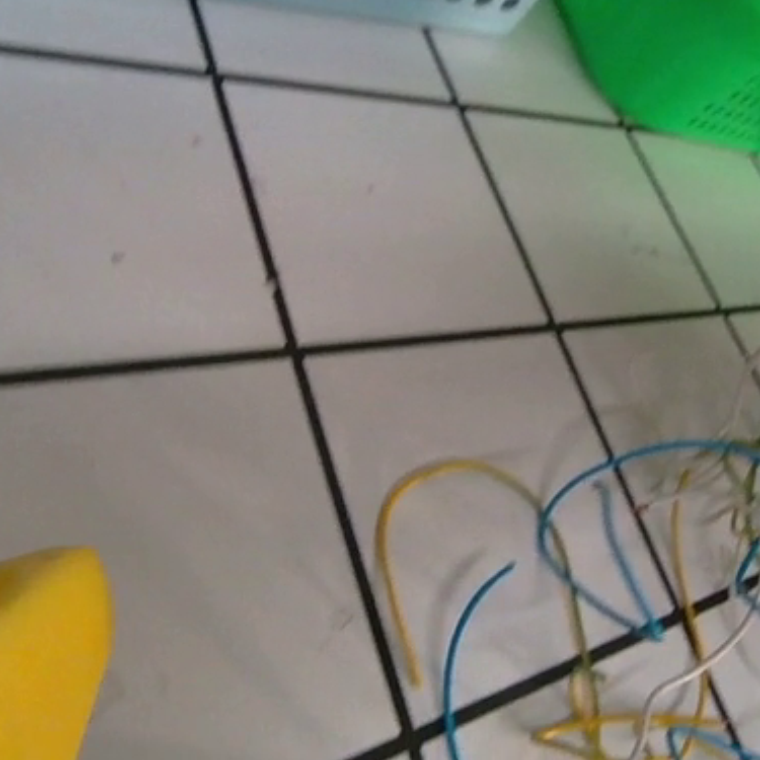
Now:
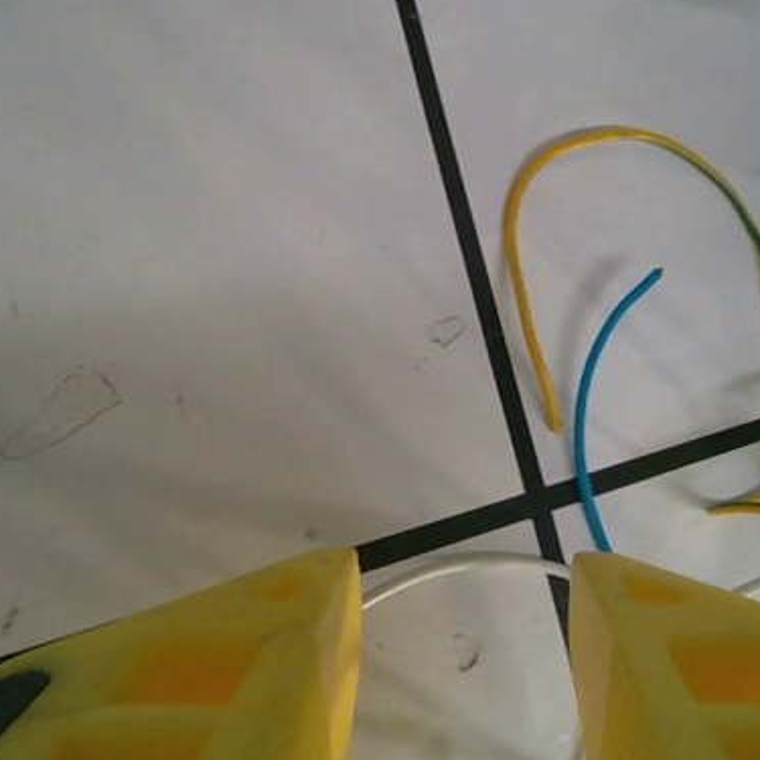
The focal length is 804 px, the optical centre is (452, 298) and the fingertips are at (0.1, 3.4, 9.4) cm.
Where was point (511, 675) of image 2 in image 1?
out of view
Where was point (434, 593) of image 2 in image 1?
out of view
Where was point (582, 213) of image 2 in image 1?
[431, 526]
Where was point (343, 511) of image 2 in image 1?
out of view
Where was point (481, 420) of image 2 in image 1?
[367, 684]
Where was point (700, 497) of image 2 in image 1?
[525, 726]
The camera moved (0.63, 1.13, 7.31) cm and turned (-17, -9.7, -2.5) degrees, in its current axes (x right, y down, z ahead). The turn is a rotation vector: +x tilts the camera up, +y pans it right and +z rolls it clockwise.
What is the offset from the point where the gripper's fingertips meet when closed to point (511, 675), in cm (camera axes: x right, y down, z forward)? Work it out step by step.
Same point in image 1: out of view, so can't triangulate
Depth ≈ 12.0 cm
Right of the camera = (x − centre x) × depth ÷ focal length = (511 − 452) × 12.0 ÷ 804 = 0.9 cm
Down from the camera = (y − centre y) × depth ÷ focal length = (675 − 298) × 12.0 ÷ 804 = 5.6 cm
Offset = (right, down, depth) − fingertips = (0.9, 5.6, 12.0) − (0.1, 3.4, 9.4) = (0.8, 2.2, 2.6) cm
Would closing now pinch that exact spot? no
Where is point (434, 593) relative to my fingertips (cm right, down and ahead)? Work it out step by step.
Same point in image 1: out of view, so can't triangulate
Depth ≈ 11.9 cm
Right of the camera = (x − centre x) × depth ÷ focal length = (434 − 452) × 11.9 ÷ 804 = -0.3 cm
Down from the camera = (y − centre y) × depth ÷ focal length = (593 − 298) × 11.9 ÷ 804 = 4.4 cm
Offset = (right, down, depth) − fingertips = (-0.3, 4.4, 11.9) − (0.1, 3.4, 9.4) = (-0.4, 1.0, 2.5) cm
Would closing now pinch that exact spot? no
